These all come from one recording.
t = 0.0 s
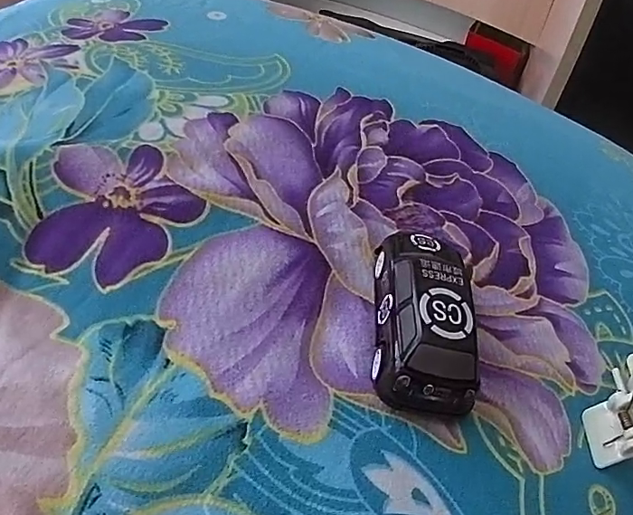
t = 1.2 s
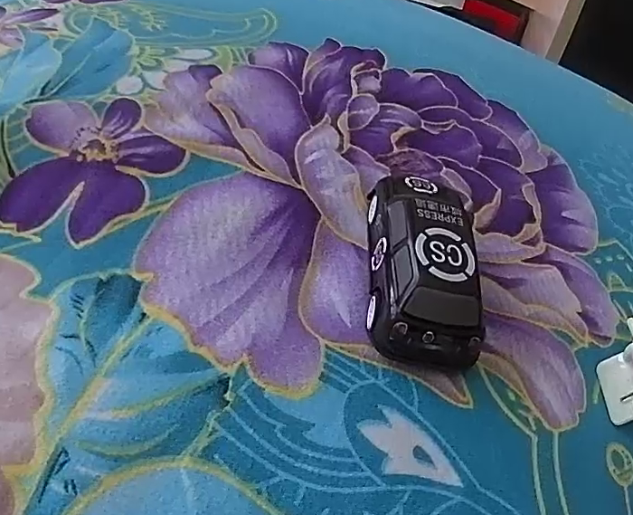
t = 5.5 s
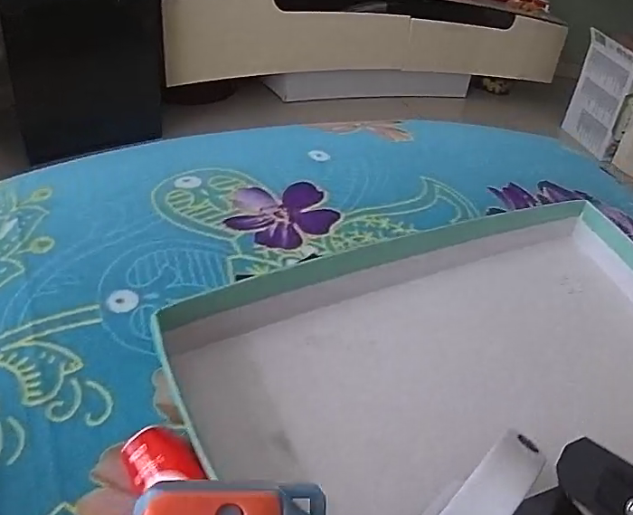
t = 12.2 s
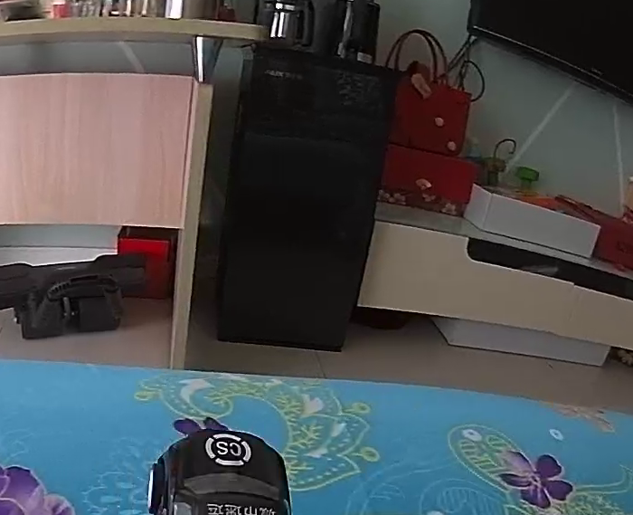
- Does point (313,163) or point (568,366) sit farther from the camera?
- point (568,366)
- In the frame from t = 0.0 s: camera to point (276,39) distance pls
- 13.5 inches
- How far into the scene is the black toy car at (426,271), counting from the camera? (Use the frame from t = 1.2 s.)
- 5.8 inches
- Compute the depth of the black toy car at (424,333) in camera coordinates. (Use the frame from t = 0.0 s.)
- 6.2 inches
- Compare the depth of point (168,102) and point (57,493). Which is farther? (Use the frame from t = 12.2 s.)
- point (168,102)
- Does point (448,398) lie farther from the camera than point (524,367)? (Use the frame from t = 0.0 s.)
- no
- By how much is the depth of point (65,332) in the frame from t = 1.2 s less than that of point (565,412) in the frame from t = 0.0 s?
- 1.7 inches
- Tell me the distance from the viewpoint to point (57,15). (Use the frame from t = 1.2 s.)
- 10.9 inches
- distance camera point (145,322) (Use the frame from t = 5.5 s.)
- 9.9 inches
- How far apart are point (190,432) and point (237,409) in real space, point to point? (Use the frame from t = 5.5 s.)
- 1.7 inches
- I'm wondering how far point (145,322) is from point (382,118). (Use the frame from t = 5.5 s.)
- 53.2 inches
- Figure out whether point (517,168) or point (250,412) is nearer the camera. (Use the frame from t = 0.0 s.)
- point (250,412)
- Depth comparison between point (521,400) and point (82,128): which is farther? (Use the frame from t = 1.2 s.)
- point (82,128)
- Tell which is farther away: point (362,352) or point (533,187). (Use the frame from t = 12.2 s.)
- point (533,187)
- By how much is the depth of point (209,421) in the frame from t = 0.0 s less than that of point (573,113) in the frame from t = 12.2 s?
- 62.4 inches
